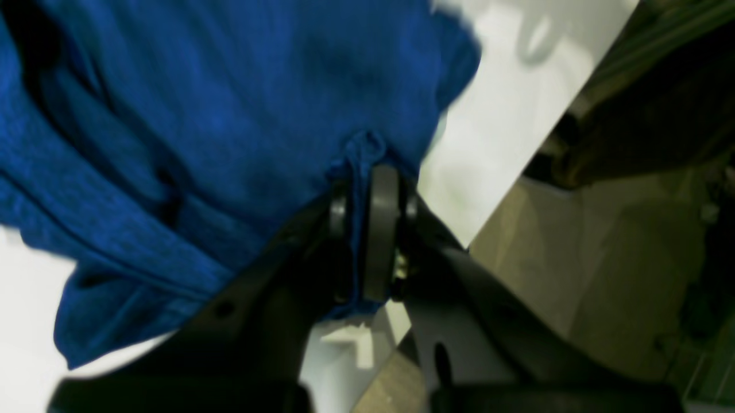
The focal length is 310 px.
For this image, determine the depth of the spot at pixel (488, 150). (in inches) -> 7.7 inches
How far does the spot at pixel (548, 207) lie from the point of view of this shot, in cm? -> 111.0 centimeters
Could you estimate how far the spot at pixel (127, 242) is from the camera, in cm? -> 11.8 centimeters
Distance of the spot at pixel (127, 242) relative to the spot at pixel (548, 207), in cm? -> 122.4 centimeters
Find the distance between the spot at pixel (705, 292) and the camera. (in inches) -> 48.6 inches
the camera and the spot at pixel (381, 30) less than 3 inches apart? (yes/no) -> No
